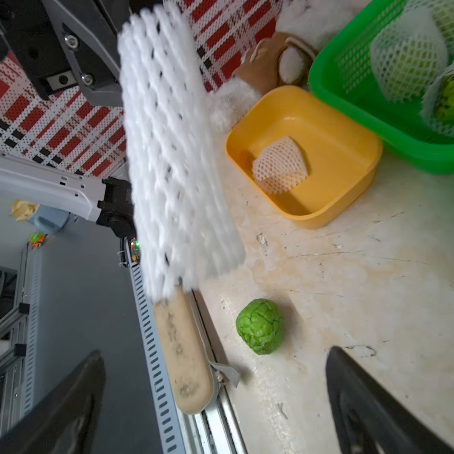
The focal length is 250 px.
Which way, and how far, should the hand shift sideways to be centered on the yellow bowl seen at (339, 147)?
Answer: 21.1 centimeters to the right
Where does the yellow bowl seen at (339, 147) lie vertically with respect to the gripper's line of approach, according to the wrist camera?
Answer: 0.4 centimeters up
Ignoring left-right and up-down, how far ahead of the fingers along the approach axis is the yellow bowl seen at (339, 147)?
Answer: 36.8 centimeters
